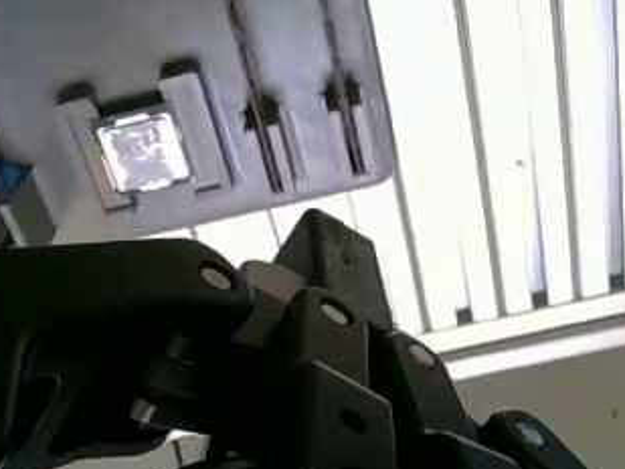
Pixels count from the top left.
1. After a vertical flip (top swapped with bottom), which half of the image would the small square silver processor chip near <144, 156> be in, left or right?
left
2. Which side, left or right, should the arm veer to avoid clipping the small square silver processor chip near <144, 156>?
right
